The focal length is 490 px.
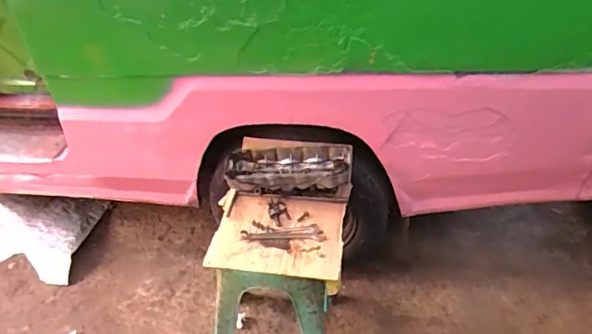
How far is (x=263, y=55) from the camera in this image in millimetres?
1153

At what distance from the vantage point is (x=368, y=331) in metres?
1.496

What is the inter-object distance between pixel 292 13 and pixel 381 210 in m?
0.628

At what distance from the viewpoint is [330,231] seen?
3.846 ft

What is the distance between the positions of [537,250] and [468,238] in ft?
0.962

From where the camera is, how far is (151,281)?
1623 millimetres

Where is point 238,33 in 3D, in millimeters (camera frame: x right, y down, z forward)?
(-131, -305, 1123)

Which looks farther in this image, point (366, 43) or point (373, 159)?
point (373, 159)

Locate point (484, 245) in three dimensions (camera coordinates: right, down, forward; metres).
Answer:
(0.662, 0.275, 1.722)

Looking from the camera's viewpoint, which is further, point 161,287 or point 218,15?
point 161,287

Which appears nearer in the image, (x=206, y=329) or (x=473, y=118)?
(x=473, y=118)

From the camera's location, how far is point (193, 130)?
130.9 centimetres

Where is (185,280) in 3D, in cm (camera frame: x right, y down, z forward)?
(-36.9, 37.7, 163.7)

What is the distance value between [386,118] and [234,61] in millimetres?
395

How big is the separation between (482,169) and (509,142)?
0.103 m

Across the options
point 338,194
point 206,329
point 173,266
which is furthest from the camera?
point 173,266

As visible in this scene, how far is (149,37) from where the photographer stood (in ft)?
3.902

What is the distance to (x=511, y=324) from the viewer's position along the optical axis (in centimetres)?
150.9

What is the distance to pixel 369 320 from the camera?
4.996 ft

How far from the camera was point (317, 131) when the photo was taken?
126.6 cm

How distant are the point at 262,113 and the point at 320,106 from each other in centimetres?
15.0

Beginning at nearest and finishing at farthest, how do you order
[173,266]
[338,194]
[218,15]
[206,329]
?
[218,15] → [338,194] → [206,329] → [173,266]

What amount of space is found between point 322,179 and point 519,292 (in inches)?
33.66
